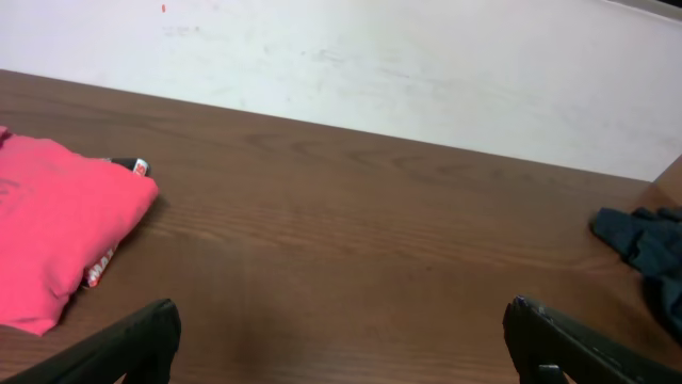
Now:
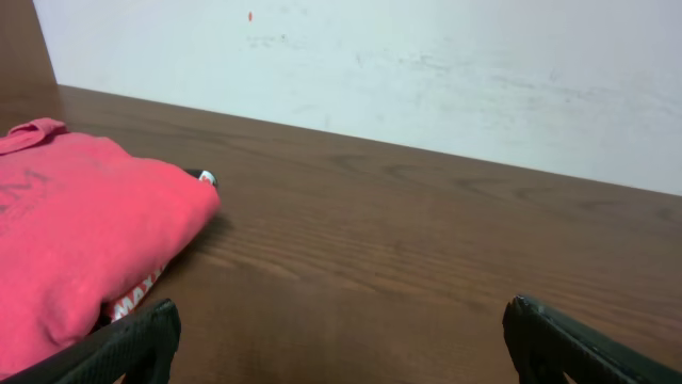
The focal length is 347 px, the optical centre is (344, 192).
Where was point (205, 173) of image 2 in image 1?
[139, 161]
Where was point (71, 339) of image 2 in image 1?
[66, 295]
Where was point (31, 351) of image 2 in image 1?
[43, 303]
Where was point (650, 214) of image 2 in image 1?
[487, 174]
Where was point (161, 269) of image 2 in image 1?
[118, 242]
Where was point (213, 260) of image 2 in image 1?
[156, 232]
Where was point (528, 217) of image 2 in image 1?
[398, 181]
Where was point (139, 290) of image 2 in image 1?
[104, 258]
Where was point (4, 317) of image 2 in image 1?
[21, 285]
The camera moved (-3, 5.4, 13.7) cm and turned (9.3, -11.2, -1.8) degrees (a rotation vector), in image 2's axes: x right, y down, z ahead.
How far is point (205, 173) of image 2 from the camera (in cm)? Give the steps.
Same point in image 1: (139, 161)
Lens distortion: small
With the camera's turn undone = (139, 161) rotated by (-9.3, 11.2, 1.8) degrees = (223, 213)
Parallax in y = 213 − 173 = 40 px
Pixels from centre = 213 − 192 = 21 px
Depth = (focal length × move down − pixels from centre × move ahead) / parallax = (347 × 5.4 − 21 × 13.7) / 40 = (1873.8 − 287.7) / 40 = 1586.1 / 40 = 39.7 cm
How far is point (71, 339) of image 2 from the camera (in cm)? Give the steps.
Same point in image 1: (66, 295)
Lens distortion: small
With the camera's turn undone = (66, 295) rotated by (-9.3, 11.2, 1.8) degrees = (148, 335)
Parallax in x = 148 − 71 = 77 px
Pixels from centre = 148 − 344 = -196 px
Depth = (focal length × move right − pixels from centre × move ahead) / parallax = (347 × (-3) − (-196) × 13.7) / 77 = (-1041 − (-2685.2)) / 77 = 1644.2 / 77 = 21.4 cm
